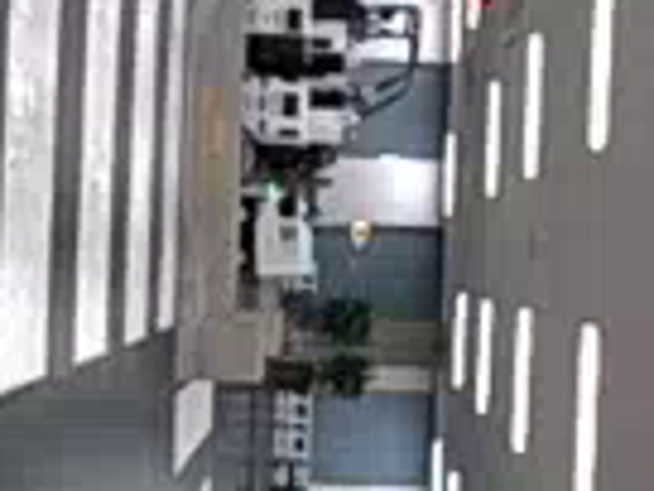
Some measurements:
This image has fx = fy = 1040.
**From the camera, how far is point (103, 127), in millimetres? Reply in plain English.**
Point (103, 127) sits 4546 mm from the camera.

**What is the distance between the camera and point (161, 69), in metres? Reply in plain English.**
The distance between the lens and point (161, 69) is 5.875 m.

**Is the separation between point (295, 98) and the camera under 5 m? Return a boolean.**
False

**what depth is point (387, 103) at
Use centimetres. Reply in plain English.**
From where the picture was taken, point (387, 103) is about 1169.2 cm away.

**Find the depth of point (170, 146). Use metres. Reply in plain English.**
Point (170, 146) is at a depth of 6.304 m.

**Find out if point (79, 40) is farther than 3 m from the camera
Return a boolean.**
True

